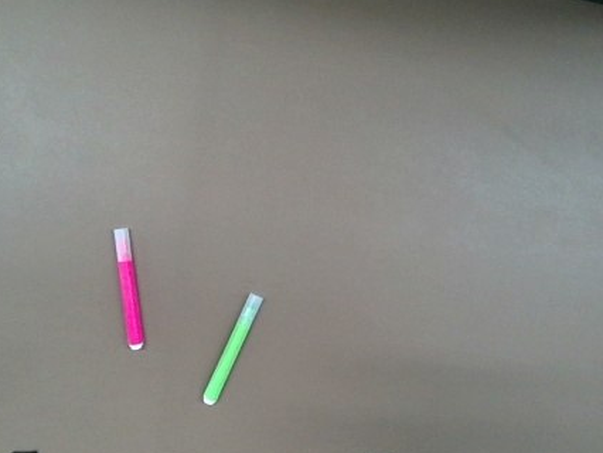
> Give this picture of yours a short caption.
Two colourful pens on a plain surface
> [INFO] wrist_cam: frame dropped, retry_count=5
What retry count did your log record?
The log recorded a retry count of 5.
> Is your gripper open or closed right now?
Can't tell from this view
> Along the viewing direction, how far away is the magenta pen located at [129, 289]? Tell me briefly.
Measured from the camera, the magenta pen located at [129, 289] is 571mm away.
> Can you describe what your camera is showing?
A bright pink pen and a bright green pen, each with a clear cap, lie apart on a plain grey-brown surface.
